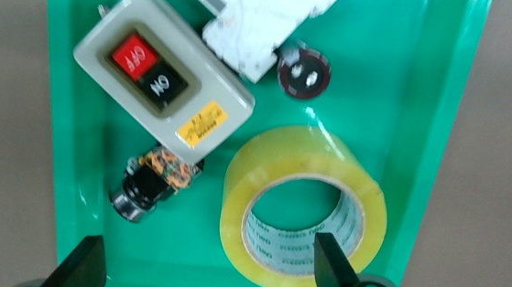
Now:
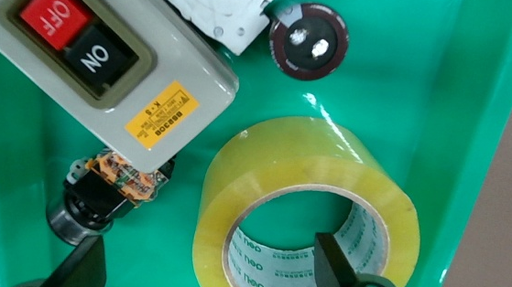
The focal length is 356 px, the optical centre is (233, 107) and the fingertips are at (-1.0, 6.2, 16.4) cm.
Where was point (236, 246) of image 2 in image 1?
[250, 225]
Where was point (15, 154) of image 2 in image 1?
[87, 151]
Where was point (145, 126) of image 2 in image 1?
[190, 131]
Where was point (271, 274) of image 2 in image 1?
[277, 247]
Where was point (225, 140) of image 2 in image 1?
[242, 143]
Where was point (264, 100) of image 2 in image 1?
[272, 113]
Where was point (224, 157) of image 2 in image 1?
[242, 155]
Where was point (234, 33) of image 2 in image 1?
[253, 67]
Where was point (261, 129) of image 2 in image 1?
[269, 134]
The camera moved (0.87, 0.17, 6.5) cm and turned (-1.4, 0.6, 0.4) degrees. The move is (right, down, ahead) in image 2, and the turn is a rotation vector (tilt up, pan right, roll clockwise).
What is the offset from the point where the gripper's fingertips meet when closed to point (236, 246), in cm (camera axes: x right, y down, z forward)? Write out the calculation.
Same point in image 1: (250, 225)
Lens distortion: small
Without the rotation = (250, 225) rotated by (1.4, -0.6, -0.4) degrees = (247, 215)
Shift in y = 215 - 246 = -31 px
Pixels from centre = 215 - 107 = 108 px
Depth = (focal length * move down - pixels from centre * move ahead) / shift = (356 * 0.17 - 108 * 6.5) / (-31) = (60.52 - 702) / (-31) = -641.48 / (-31) = 20.7 cm
Right of the camera = (x - centre x) * depth / focal length = (236 - 233) * 20.7 / 356 = 0.2 cm
Down from the camera = (y - centre y) * depth / focal length = (246 - 107) * 20.7 / 356 = 8.1 cm
From the fingertips = (right, down, depth) - fingertips = (0.2, 8.1, 20.7) - (-1.0, 6.2, 16.4) = (1.2, 1.9, 4.3) cm
Between the fingers? no
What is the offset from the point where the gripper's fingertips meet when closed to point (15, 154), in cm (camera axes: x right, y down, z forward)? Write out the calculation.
Same point in image 1: (87, 151)
Lens distortion: small
Without the rotation = (87, 151) rotated by (1.4, -0.6, -0.4) degrees = (83, 143)
Shift in x = 83 - 15 = 68 px
Pixels from centre = 83 - 233 = -150 px
Depth = (focal length * move right - pixels from centre * move ahead) / shift = (356 * 0.87 - (-150) * 6.5) / 68 = (309.72 - (-975)) / 68 = 1284.72 / 68 = 18.9 cm
Right of the camera ≈ -11.8 cm
Down from the camera ≈ 2.6 cm
From the fingertips = (right, down, depth) - fingertips = (-11.8, 2.6, 18.9) - (-1.0, 6.2, 16.4) = (-10.8, -3.6, 2.5) cm
Between the fingers? no
